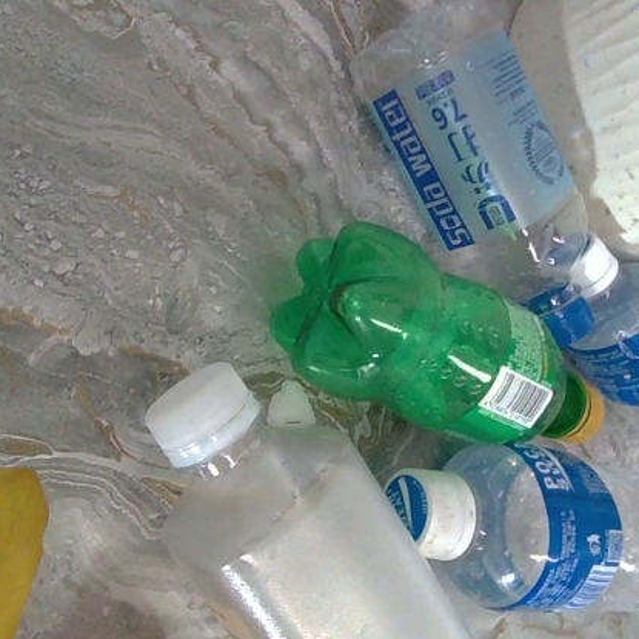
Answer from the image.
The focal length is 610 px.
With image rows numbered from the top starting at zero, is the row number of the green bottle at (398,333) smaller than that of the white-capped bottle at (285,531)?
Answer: yes
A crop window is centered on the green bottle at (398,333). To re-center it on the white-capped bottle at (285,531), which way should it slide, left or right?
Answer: left
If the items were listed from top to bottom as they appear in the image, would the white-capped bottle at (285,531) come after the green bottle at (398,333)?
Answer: yes
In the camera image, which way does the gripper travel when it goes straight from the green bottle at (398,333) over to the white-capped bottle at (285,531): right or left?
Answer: left
